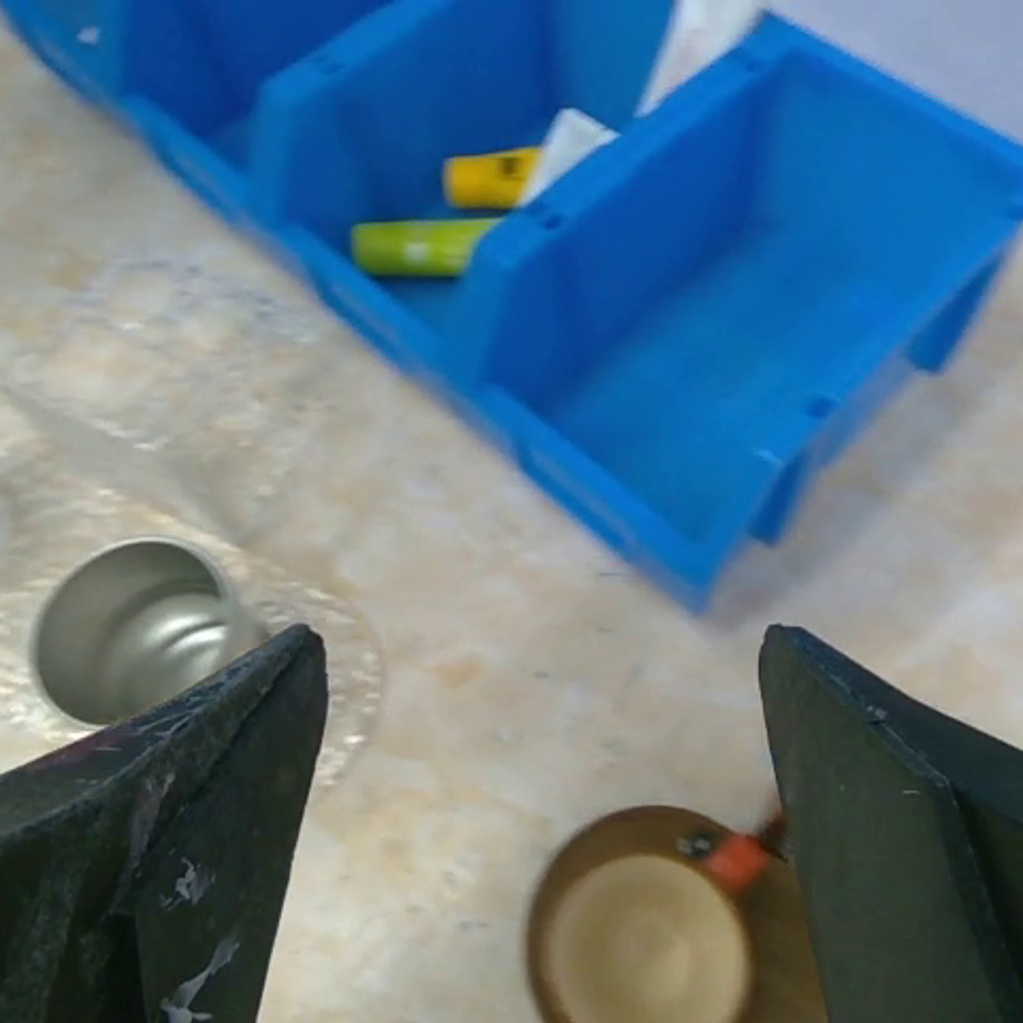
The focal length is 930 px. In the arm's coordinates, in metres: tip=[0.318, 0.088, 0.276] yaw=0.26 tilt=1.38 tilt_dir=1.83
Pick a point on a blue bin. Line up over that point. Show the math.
Blue bin: at (695, 314)
Where the gripper would land: (563, 867)
Gap right in the picture ≈ 0.072 m
Gap up in the picture ≈ 0.287 m
Picture right, in the arm's axes = (cos(yaw), sin(yaw)) = (cos(0.26), sin(0.26)) = (0.966, 0.257)
Picture up, in the arm's axes = (-sin(yaw), cos(yaw)) = (-0.257, 0.966)
Move = gap right × picture right + gap up × picture up = 0.072 × (0.966, 0.257) + 0.287 × (-0.257, 0.966) = (-0.004, 0.296) m
Goal = tip + move = (0.318, 0.088) + (-0.004, 0.296) = (0.314, 0.384) m
Distance to move = √((-0.004)² + 0.296²) = 0.296 m
Lined up already (within 0.02 m)? 0.296 ≥ 0.02, so no
